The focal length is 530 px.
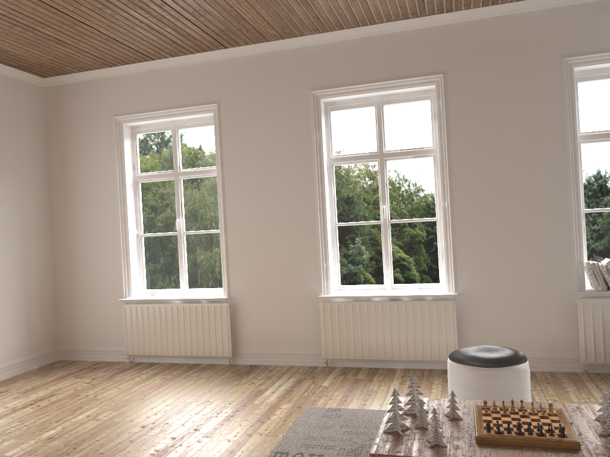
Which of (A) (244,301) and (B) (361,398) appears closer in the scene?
(B) (361,398)

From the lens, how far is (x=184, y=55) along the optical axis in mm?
5244

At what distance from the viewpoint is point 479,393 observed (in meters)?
3.28

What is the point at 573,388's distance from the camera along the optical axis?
394 cm

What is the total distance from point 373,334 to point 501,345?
42.9 inches

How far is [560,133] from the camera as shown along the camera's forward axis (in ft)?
14.4

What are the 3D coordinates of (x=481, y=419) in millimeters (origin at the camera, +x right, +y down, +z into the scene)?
(856, 928, 2561)

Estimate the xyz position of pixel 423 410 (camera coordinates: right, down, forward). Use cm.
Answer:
(59, 90, 261)

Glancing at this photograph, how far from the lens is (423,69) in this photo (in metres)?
4.68

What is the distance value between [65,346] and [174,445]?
10.2 feet

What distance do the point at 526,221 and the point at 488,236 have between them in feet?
1.07

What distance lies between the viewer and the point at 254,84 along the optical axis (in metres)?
5.13

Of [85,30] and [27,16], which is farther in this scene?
[85,30]

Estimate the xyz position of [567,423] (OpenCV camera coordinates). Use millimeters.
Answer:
(1221, 910, 2457)

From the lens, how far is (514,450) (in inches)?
89.7

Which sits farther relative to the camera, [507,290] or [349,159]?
[349,159]

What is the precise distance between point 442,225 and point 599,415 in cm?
233

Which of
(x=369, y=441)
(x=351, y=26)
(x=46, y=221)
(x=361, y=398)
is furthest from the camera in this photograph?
(x=46, y=221)

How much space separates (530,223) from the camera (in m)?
4.45

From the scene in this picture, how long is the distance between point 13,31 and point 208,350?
3.33 m

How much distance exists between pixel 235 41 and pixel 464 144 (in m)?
2.32

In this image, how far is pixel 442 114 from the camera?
4644 mm

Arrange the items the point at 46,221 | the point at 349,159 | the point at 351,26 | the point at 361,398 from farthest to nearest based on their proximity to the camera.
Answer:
the point at 46,221
the point at 349,159
the point at 351,26
the point at 361,398
